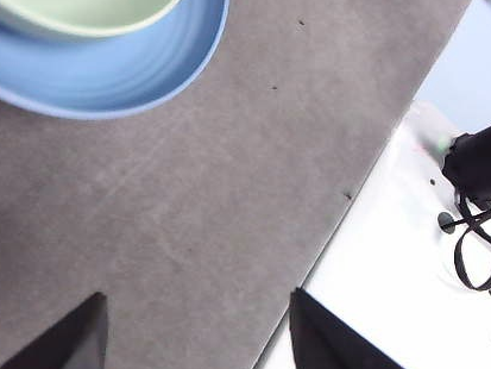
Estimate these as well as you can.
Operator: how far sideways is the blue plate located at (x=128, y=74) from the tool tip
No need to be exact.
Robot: Left by 5cm.
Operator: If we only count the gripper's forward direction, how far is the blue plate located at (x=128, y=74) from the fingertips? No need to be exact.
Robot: Approximately 27cm.
